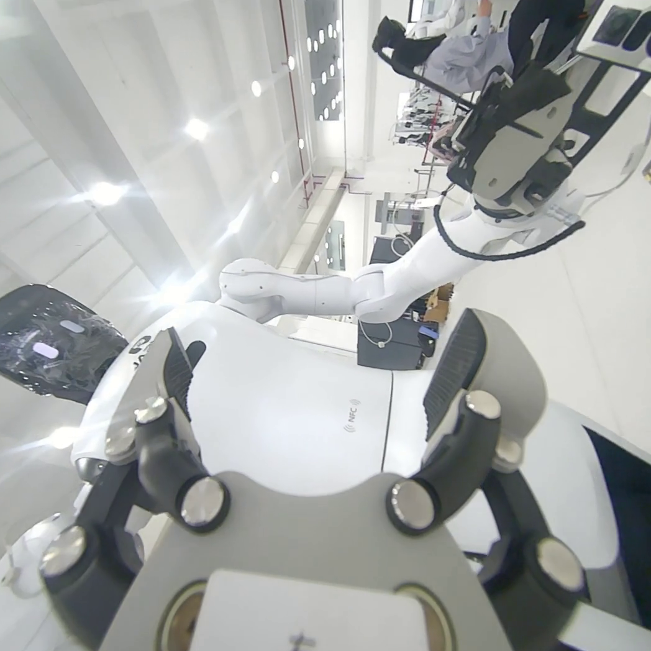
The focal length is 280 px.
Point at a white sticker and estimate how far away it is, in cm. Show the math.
Position in the image: (248, 614)
Edge pixels: (200, 613), (423, 613)
Size in the image = 423 - 200 = 223 px
Real size ≈ 3.5 cm
Depth = focal length × real size / size in the image = 280 × 3.5 / 223 = 4.4 cm
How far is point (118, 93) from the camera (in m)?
3.969
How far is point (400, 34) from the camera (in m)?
2.064
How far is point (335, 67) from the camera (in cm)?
618.4
